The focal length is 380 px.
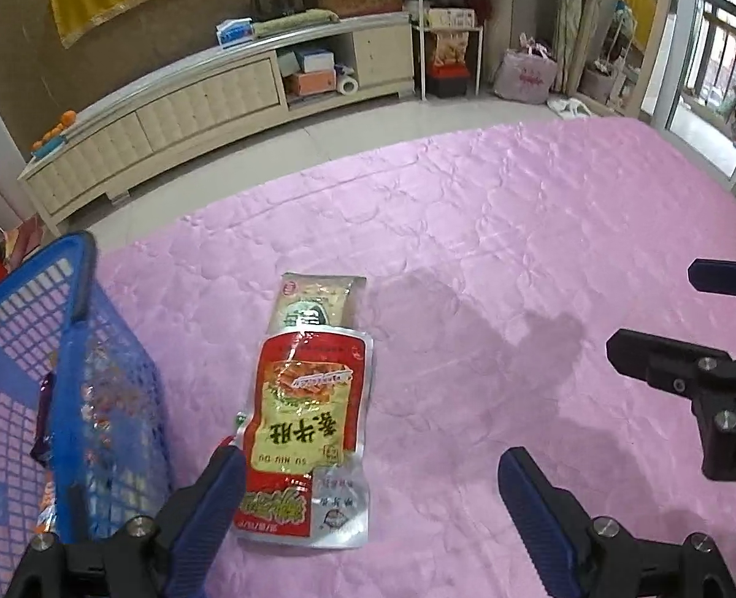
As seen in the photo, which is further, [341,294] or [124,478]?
[341,294]

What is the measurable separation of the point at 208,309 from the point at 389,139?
3.935ft

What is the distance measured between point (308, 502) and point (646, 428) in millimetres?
236

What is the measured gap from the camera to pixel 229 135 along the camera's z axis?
1356 millimetres

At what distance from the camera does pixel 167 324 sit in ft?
0.97

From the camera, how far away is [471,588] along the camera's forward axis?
6.19 inches

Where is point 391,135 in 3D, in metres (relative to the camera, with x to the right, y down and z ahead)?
(0.085, -0.625, 1.338)

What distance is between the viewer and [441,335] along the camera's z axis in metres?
0.27

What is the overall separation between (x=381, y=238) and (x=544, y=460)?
226 mm

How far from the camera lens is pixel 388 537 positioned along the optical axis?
0.18m

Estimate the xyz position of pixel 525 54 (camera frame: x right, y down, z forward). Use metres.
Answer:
(0.703, -1.146, 1.346)

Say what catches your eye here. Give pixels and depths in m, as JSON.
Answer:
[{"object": "red snack pouch", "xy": [306, 420], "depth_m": 0.212}, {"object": "pink quilt", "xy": [487, 273], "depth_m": 0.301}]

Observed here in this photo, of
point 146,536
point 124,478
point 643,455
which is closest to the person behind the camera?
point 146,536

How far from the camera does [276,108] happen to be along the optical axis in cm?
136.3

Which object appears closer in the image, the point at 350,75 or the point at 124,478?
the point at 124,478

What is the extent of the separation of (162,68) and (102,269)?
1.40m

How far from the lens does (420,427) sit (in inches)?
8.84

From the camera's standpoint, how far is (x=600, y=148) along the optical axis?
43.7cm
